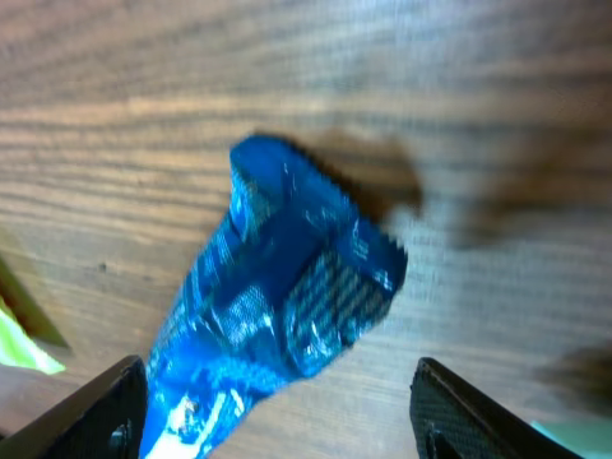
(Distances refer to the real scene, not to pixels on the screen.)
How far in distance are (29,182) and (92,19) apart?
0.088 metres

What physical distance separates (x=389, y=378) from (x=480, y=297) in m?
0.050

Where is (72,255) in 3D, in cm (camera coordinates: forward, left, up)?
(18.5, 10.9, -1.2)

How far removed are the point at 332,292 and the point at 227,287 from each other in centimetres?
2.6

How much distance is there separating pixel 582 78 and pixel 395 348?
0.093 m

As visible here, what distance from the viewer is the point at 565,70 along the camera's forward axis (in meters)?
0.082

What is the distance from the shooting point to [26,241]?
0.640 ft

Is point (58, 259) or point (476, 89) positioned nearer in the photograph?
point (476, 89)

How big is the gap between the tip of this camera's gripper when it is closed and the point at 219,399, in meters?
0.031

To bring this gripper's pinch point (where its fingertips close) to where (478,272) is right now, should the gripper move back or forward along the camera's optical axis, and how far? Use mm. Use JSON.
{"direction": "forward", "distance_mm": 19}

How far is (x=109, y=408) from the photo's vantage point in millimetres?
73

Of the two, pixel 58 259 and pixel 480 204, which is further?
pixel 58 259

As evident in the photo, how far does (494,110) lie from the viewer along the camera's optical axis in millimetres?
91

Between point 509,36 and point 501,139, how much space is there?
21mm

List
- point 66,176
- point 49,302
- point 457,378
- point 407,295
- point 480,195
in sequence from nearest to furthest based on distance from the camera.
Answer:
point 457,378, point 480,195, point 407,295, point 66,176, point 49,302

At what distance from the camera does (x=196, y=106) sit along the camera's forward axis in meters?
0.117

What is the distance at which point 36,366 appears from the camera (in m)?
0.242

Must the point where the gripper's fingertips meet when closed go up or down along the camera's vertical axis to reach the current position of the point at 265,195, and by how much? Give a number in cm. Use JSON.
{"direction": "up", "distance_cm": 4.3}

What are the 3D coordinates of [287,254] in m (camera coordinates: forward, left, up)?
(0.104, 0.005, -0.006)

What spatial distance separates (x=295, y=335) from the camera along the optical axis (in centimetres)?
10.1

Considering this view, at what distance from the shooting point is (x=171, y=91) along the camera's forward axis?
0.117 m

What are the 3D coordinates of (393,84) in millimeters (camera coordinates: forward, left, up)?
(95, -20, 33)

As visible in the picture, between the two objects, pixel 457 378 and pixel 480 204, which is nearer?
pixel 457 378

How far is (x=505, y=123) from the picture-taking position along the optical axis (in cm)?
9.1

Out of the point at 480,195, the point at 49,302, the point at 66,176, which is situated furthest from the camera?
the point at 49,302

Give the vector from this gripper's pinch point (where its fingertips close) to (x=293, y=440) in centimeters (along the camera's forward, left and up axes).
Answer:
(10.7, -0.1, -6.9)

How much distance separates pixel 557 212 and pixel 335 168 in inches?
2.08
